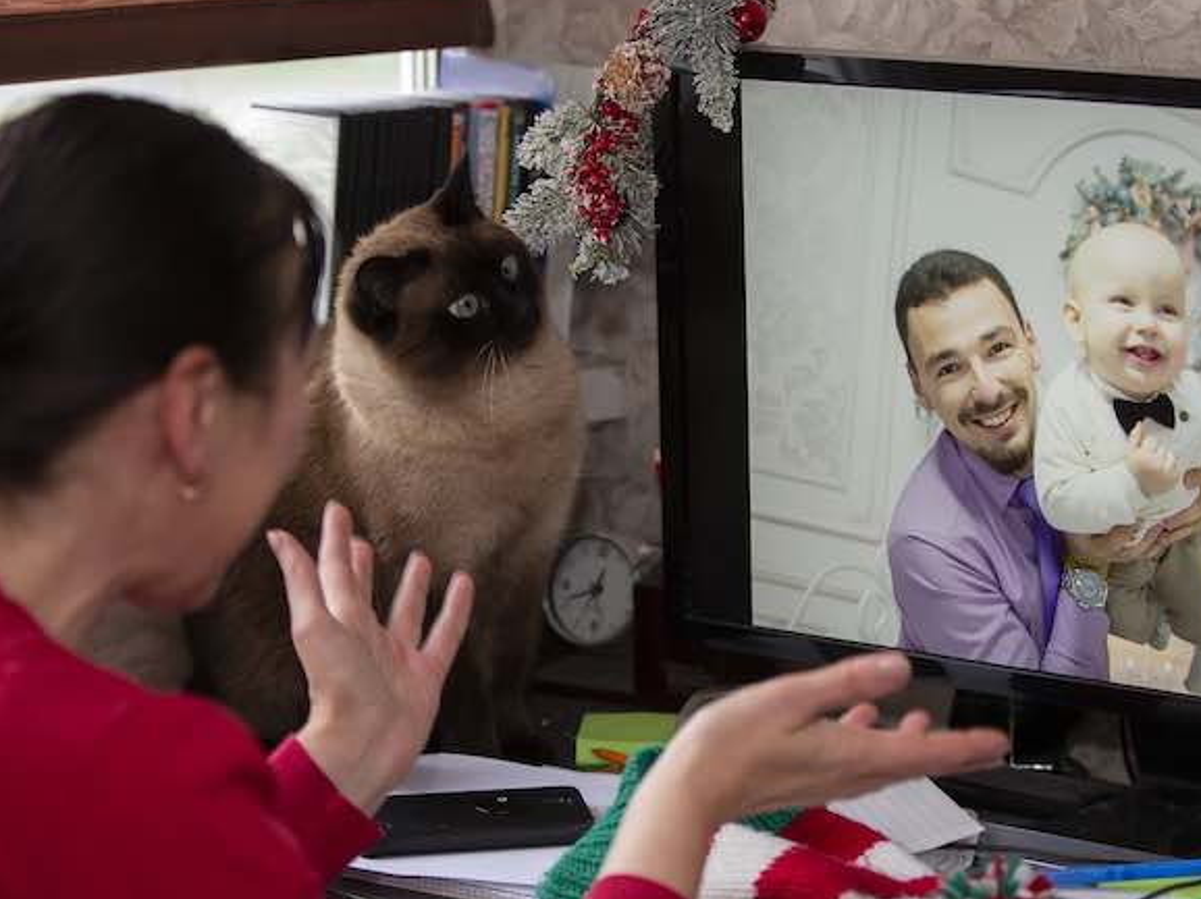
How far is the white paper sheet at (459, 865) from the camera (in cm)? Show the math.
Edges: (351, 868), (560, 857)
True span parallel to the image plane ≈ 10.2 cm
Span in pixels = √((560 - 351)² + (868 - 857)²) = 209 px
Focal length ≈ 3690 px
Depth = focal length × true span / span in pixels = 3690 × 10.2 / 209 = 180.1 cm
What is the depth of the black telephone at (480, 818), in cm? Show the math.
Edges: (379, 826), (595, 816)
True span parallel to the image plane ≈ 10.8 cm
Span in pixels = √((595 - 379)² + (826 - 816)²) = 216 px
Depth = focal length × true span / span in pixels = 3690 × 10.8 / 216 = 184.5 cm
